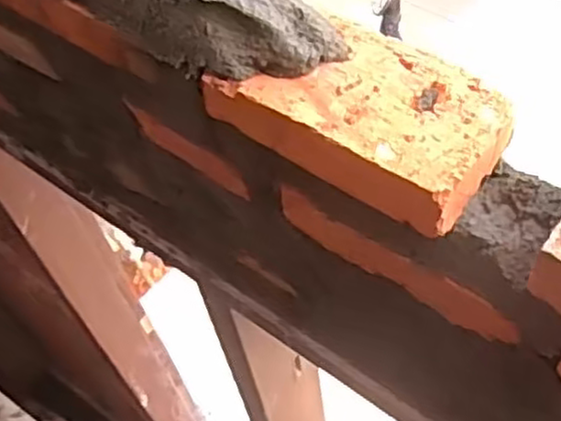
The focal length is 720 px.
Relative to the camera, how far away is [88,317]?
172.4 centimetres

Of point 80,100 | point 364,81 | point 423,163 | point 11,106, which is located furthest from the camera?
point 11,106

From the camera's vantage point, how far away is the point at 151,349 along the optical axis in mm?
2112

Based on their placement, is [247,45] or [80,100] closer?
[247,45]

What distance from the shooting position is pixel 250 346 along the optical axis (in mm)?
1092

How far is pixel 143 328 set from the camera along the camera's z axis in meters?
1.99

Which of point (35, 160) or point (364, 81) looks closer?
point (364, 81)

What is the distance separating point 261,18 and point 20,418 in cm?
152.9

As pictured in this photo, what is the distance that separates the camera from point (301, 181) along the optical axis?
0.51m

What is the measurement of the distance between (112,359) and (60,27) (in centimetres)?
149.0

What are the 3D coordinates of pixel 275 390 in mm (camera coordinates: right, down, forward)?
(-5, 262, 1111)

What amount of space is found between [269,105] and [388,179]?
0.299ft

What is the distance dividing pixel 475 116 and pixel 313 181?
0.398 ft

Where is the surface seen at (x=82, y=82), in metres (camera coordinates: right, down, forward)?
(-0.176, -0.116, 0.656)

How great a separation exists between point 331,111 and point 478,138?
9.3 cm

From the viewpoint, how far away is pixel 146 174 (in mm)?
739

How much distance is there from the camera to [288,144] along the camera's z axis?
0.48 metres

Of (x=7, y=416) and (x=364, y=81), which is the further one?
(x=7, y=416)

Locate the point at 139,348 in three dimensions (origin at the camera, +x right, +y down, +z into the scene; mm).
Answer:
(-376, 365, 2050)

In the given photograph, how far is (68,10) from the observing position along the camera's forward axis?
56.0cm

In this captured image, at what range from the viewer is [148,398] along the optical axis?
2247 millimetres

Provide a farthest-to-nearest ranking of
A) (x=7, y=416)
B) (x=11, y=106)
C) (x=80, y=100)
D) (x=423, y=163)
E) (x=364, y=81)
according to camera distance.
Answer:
(x=7, y=416) > (x=11, y=106) > (x=80, y=100) > (x=364, y=81) > (x=423, y=163)

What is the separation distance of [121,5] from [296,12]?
127mm
